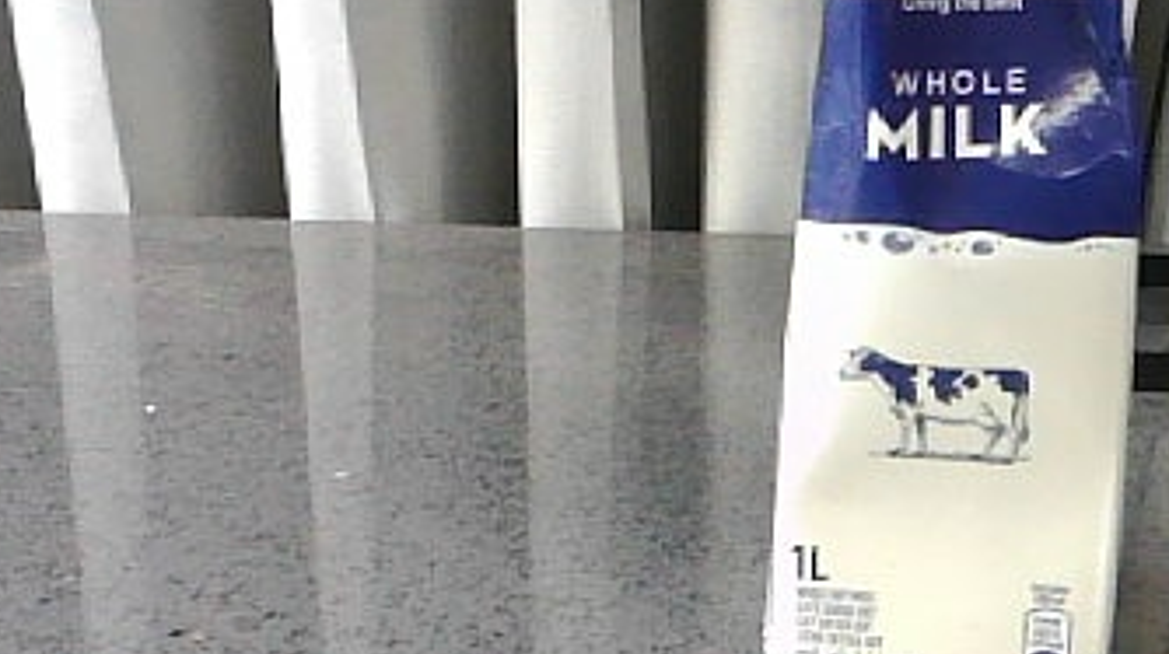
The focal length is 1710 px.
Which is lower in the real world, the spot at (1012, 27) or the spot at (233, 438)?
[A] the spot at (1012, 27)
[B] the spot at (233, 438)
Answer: B
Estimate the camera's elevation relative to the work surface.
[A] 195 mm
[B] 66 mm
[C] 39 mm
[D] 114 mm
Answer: A
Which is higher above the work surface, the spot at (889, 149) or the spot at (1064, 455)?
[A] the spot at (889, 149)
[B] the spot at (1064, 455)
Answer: A
